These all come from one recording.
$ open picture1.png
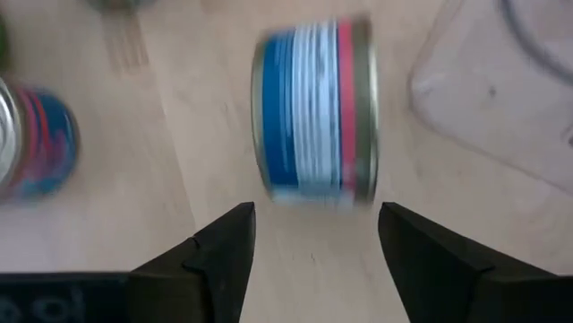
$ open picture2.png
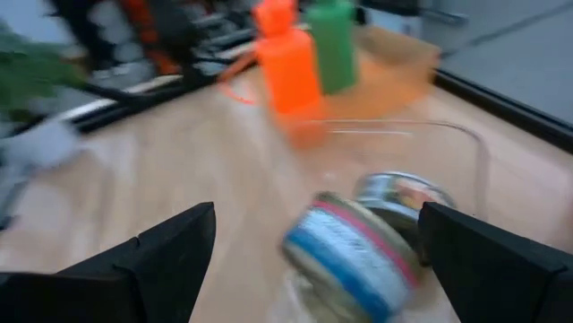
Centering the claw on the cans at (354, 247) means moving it 1.0 in to the right and 1.6 in down.
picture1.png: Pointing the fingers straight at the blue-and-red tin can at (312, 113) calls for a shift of 0.1 in to the left and 1.4 in up.
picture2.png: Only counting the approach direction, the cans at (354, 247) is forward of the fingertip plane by 1.3 in.
